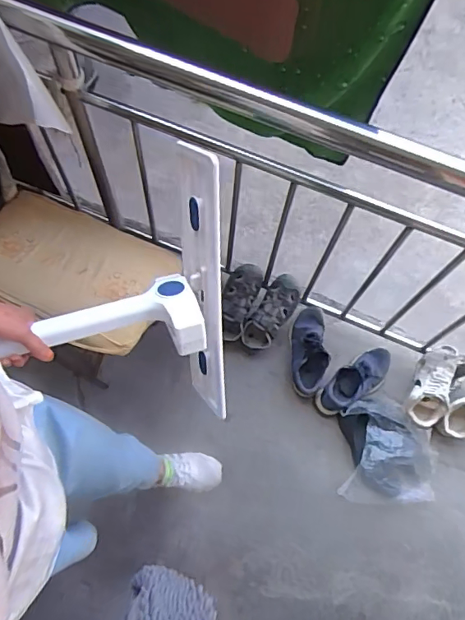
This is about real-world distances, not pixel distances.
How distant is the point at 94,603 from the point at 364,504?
0.776 meters

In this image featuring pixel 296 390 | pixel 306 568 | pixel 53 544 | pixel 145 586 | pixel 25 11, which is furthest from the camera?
pixel 296 390

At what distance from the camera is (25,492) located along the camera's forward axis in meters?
0.504

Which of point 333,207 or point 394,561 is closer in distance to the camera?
point 394,561

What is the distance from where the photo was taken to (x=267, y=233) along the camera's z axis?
8.933 feet

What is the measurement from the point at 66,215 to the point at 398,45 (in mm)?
862

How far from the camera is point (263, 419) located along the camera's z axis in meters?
1.533

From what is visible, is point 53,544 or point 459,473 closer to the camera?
point 53,544

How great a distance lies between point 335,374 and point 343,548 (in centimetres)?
48.0

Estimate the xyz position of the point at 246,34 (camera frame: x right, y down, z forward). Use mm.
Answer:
(38, -733, 1329)

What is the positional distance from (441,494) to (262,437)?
1.805 feet

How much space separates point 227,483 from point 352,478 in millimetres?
361

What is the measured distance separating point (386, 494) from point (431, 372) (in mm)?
371

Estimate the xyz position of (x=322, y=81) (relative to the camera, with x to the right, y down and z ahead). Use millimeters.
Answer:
(223, -564, 1233)

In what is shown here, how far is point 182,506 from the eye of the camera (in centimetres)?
143.7

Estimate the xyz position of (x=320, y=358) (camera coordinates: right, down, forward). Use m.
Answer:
(0.262, 0.145, 1.478)

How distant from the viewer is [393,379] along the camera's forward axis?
1.514m

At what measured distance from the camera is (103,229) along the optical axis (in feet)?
4.147

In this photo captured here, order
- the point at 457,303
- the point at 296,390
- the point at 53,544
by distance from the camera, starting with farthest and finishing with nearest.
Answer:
the point at 457,303 → the point at 296,390 → the point at 53,544

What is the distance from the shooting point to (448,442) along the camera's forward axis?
1516 millimetres

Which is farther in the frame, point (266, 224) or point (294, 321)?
point (266, 224)

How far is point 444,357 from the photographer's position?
145.7 centimetres

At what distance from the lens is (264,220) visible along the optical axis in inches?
107.47
